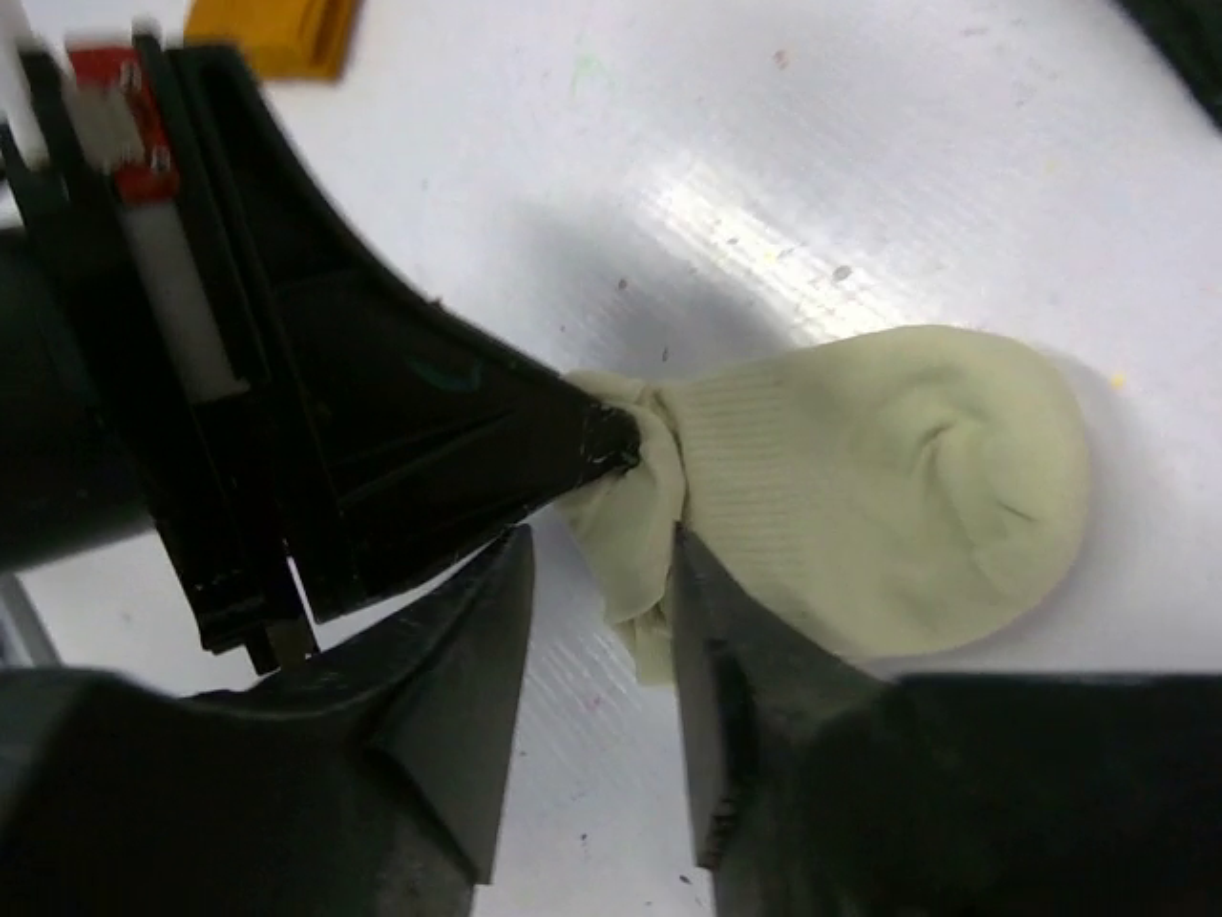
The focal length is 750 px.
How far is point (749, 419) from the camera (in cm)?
18.9
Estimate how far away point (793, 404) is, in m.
0.185
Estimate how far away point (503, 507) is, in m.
0.169
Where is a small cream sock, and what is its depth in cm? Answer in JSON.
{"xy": [888, 482], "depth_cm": 17.4}
